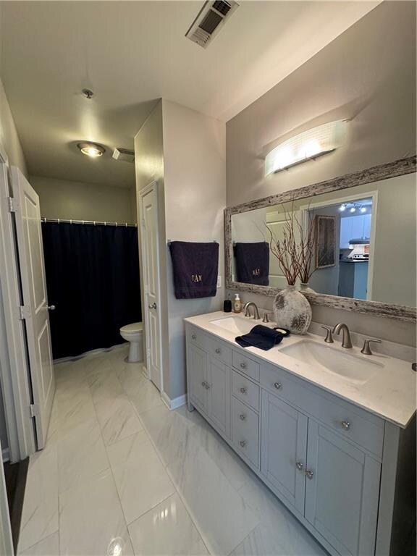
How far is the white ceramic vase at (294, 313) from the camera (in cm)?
151.7
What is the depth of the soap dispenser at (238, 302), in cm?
210.8
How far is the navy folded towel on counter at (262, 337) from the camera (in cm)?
144.0
